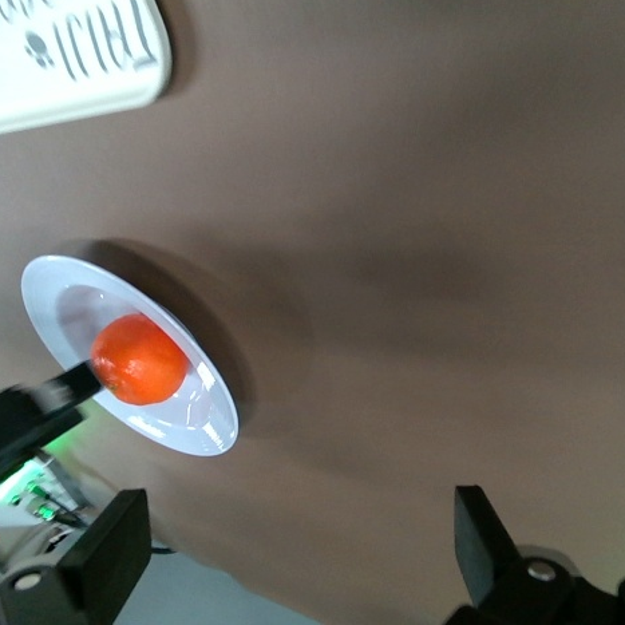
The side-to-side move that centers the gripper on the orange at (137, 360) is 137 millimeters left.
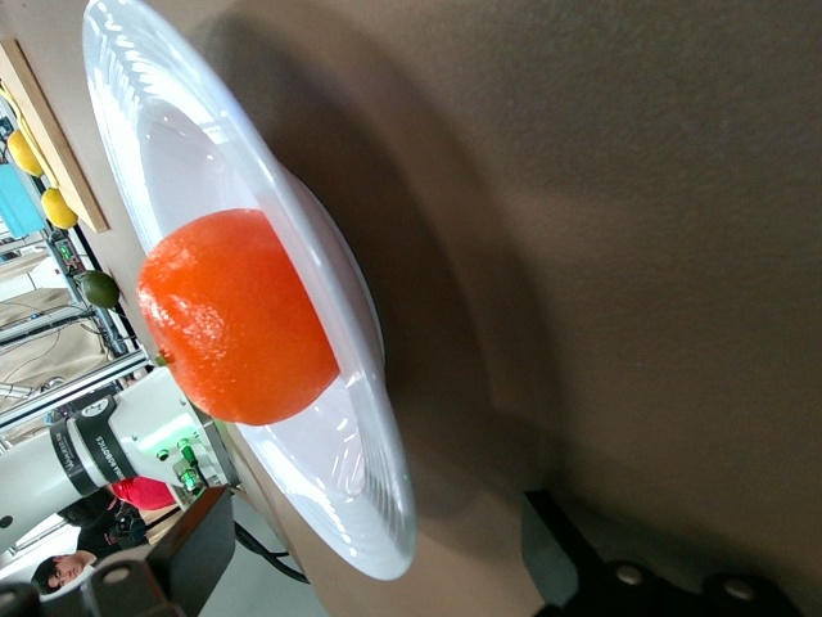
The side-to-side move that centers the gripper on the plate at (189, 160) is 78 millimeters left.
